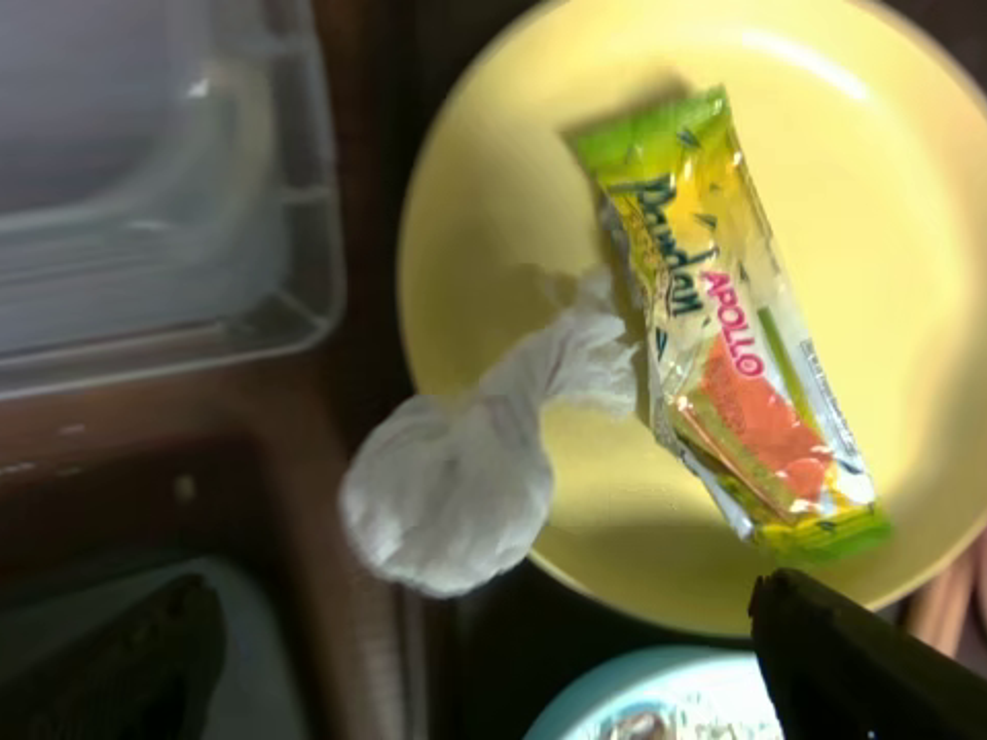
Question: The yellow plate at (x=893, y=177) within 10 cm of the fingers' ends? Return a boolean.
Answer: False

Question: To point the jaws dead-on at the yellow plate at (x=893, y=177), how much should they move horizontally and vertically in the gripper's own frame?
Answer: 12.5 cm right, 3.6 cm up

